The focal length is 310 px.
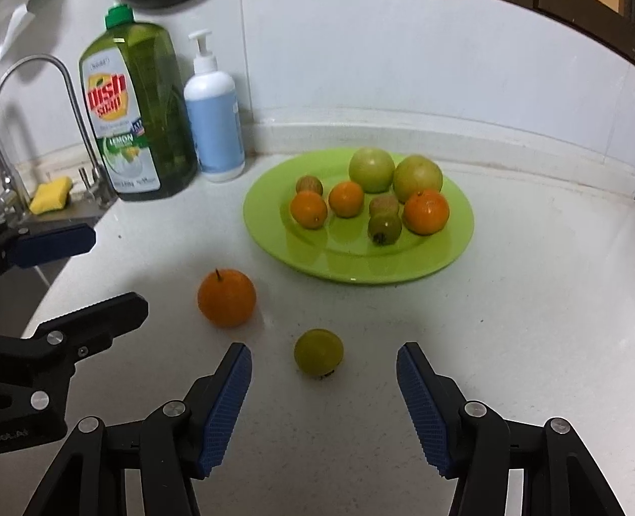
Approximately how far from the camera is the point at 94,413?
0.157 m

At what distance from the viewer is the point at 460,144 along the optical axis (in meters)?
0.380

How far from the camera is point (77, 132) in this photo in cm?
40.3

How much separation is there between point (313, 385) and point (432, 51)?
39.2cm

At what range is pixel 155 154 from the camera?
30.8 centimetres

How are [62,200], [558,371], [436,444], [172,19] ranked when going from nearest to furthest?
1. [436,444]
2. [558,371]
3. [172,19]
4. [62,200]

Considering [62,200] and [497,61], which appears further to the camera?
[62,200]

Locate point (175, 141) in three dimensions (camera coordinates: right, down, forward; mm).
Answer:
(-168, -138, 322)

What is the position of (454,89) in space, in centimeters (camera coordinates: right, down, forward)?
(18.0, -22.6, 34.1)

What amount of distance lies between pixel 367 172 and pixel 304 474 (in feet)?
0.889

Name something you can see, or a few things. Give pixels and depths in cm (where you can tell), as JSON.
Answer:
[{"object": "yellow sponge", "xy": [50, 194]}, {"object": "green dish-soap bottle", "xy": [138, 115], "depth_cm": 27.0}, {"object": "white pump bottle", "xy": [214, 112], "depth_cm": 30.2}, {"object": "small green fruit", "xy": [318, 352], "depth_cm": 17.4}, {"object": "green plate", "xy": [451, 251], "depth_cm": 23.8}]

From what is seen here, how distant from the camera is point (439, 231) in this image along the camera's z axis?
0.866 ft

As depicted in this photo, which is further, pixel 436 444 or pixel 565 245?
pixel 565 245

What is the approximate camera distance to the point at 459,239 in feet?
0.812

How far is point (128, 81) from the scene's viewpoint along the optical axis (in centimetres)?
24.1

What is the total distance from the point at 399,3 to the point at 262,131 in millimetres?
253

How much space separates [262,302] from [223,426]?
151 millimetres

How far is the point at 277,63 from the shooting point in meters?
0.343
